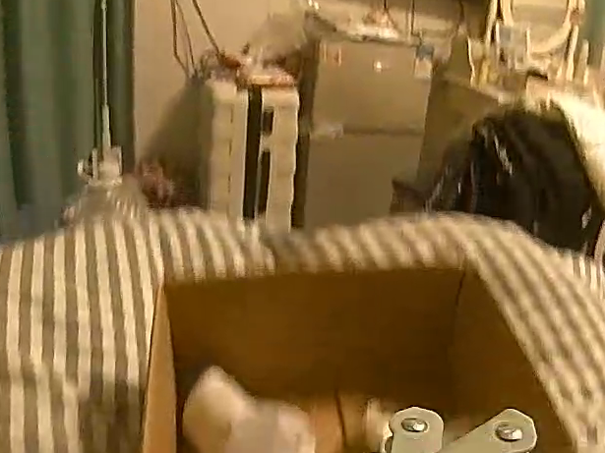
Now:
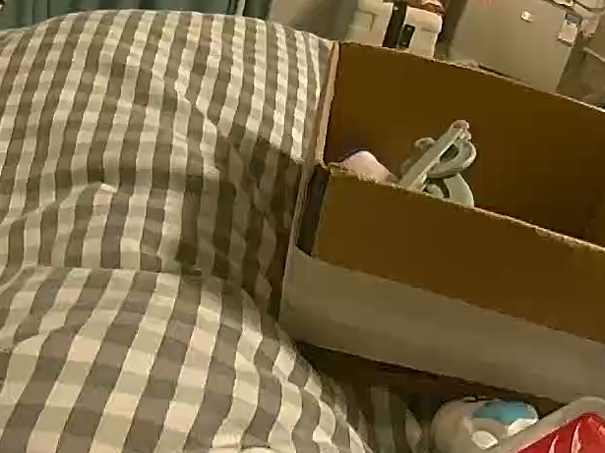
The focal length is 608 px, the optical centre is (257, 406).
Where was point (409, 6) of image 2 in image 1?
[264, 90]
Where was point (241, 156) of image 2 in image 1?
[103, 412]
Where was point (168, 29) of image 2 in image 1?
[13, 284]
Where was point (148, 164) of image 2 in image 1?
out of view
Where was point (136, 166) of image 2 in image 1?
out of view
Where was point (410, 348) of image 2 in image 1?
out of view
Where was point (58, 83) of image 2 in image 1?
out of view
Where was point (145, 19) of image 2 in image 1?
out of view
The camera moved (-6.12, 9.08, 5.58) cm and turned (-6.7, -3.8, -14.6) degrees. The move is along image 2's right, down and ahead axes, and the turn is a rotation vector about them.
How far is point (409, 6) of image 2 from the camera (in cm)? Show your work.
In image 1: (264, 90)
Lens distortion: too large to triangulate
Depth by eye ≈ 143.2 cm
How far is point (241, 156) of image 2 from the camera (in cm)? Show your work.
In image 1: (103, 412)
Lens distortion: too large to triangulate
Depth by eye ≈ 35.5 cm
